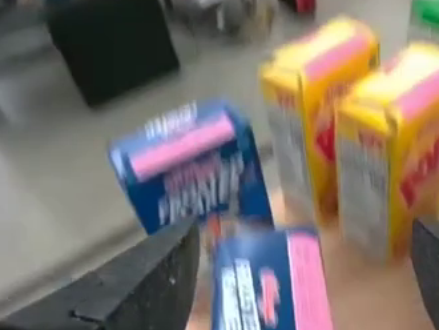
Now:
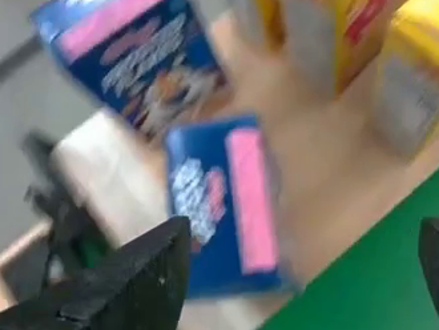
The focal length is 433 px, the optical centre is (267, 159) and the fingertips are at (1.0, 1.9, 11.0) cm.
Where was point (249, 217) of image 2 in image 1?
[310, 325]
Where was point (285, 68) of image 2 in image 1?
[336, 241]
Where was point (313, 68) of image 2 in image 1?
[366, 232]
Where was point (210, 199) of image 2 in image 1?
[262, 303]
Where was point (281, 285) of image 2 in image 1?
out of view
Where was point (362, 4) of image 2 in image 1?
[416, 158]
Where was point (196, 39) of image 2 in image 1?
[254, 185]
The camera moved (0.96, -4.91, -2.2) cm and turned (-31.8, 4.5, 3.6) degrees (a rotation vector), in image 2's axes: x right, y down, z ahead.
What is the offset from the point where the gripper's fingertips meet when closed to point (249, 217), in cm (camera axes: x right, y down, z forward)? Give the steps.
Match in image 1: (310, 325)
Lens distortion: small
With the camera's turn undone = (310, 325) rotated by (31.8, -4.5, -3.6) degrees = (276, 74)
Shift in y = 74 - 217 = -143 px
Pixels from centre = 74 - 159 = -85 px
Depth = (focal length * move down - pixels from centre * move ahead) / shift = (433 * (-4.91) - (-85) * (-2.2)) / (-143) = (-2126.03 - 187) / (-143) = -2313.03 / (-143) = 16.2 cm
Right of the camera = (x - centre x) * depth / focal length = (249 - 267) * 16.2 / 433 = -0.7 cm
Down from the camera = (y - centre y) * depth / focal length = (217 - 159) * 16.2 / 433 = 2.2 cm
Offset = (right, down, depth) - fingertips = (-0.7, 2.2, 16.2) - (1.0, 1.9, 11.0) = (-1.7, 0.3, 5.2) cm
Would the fingertips close on that exact spot? no
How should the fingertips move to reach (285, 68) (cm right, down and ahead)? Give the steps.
Match in image 1: (336, 241)
Lens distortion: small
With the camera's turn undone = (336, 241) rotated by (31.8, -4.5, -3.6) degrees = (301, -11)
Shift in y = -11 - 68 = -79 px
Pixels from centre = -11 - 159 = -170 px
Depth = (focal length * move down - pixels from centre * move ahead) / shift = (433 * (-4.91) - (-170) * (-2.2)) / (-79) = (-2126.03 - 374) / (-79) = -2500.03 / (-79) = 31.6 cm
Right of the camera = (x - centre x) * depth / focal length = (285 - 267) * 31.6 / 433 = 1.3 cm
Down from the camera = (y - centre y) * depth / focal length = (68 - 159) * 31.6 / 433 = -6.6 cm
Offset = (right, down, depth) - fingertips = (1.3, -6.6, 31.6) - (1.0, 1.9, 11.0) = (0.3, -8.5, 20.6) cm
Would the fingertips close on that exact spot? no
